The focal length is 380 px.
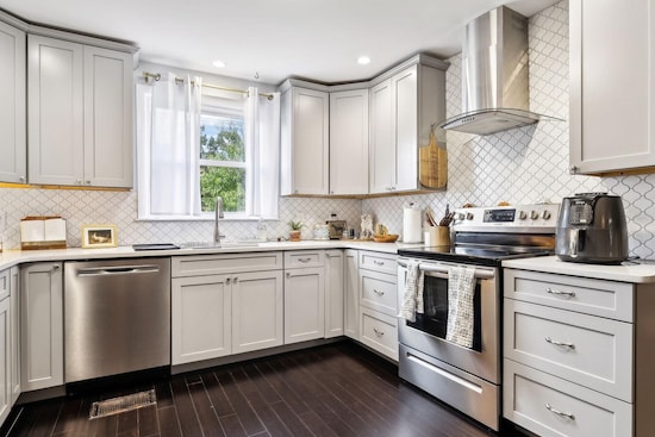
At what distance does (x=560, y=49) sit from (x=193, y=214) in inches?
121

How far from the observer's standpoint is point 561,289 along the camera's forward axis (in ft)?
5.80

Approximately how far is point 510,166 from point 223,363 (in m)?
2.67

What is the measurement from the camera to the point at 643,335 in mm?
1568

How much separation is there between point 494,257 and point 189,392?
2116 millimetres

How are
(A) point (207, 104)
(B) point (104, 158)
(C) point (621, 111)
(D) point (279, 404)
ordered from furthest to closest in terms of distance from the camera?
1. (A) point (207, 104)
2. (B) point (104, 158)
3. (D) point (279, 404)
4. (C) point (621, 111)

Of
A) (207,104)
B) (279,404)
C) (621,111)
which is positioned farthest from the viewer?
(207,104)

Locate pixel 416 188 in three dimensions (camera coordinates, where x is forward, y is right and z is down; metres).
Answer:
(3.23, 0.76, -0.25)

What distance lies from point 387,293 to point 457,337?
0.85m

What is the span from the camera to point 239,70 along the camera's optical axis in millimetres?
3538

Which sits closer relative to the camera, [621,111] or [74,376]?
[621,111]

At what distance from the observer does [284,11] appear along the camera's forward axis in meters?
2.52

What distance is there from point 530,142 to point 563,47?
2.01 ft

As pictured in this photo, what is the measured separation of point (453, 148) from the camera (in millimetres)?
3309

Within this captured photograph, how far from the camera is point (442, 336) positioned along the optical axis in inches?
90.9

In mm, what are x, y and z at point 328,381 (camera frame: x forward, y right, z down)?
(2650, 3, 1162)

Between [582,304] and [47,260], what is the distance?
2.99m

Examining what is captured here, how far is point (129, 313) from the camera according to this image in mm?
2566

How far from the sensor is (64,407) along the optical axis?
2.29 meters

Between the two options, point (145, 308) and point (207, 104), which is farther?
point (207, 104)

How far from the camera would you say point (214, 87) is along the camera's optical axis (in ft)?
11.7

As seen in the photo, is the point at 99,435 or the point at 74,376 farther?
the point at 74,376

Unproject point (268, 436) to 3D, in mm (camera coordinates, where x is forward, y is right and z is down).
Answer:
(1979, -316, 1164)
